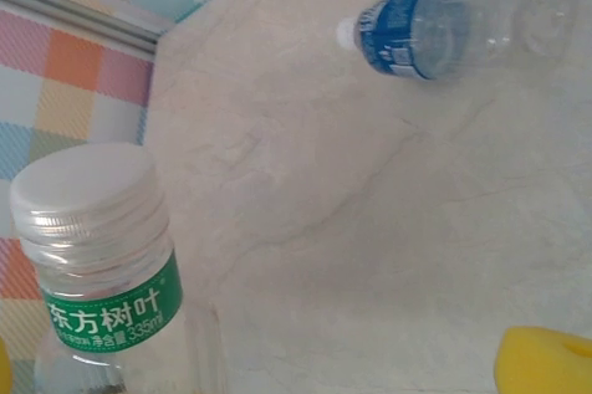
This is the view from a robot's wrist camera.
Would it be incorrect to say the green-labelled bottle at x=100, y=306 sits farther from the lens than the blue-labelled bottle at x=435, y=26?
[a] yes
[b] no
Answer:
a
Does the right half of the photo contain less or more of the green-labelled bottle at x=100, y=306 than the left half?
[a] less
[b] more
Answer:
a
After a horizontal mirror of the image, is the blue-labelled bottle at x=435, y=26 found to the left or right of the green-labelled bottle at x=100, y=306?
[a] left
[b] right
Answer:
a
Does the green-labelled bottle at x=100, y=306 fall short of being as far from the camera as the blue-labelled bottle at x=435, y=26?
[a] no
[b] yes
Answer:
b
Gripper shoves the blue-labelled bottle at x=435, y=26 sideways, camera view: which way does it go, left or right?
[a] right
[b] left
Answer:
a
